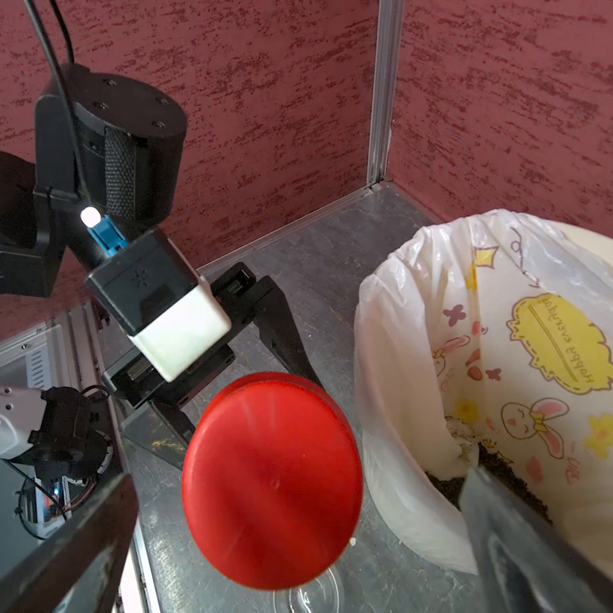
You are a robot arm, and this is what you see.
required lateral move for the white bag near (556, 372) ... right
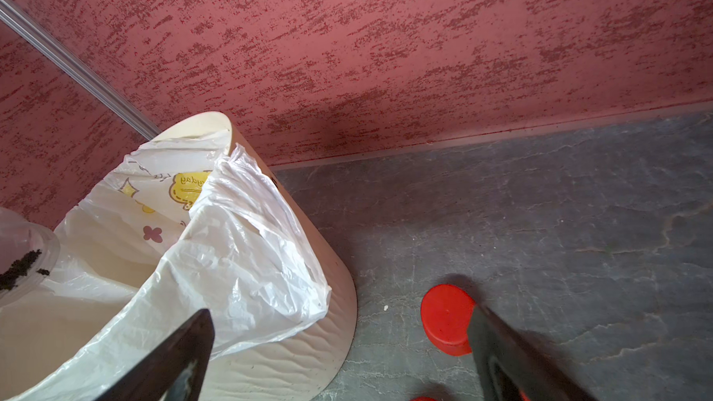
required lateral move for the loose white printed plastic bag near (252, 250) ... left
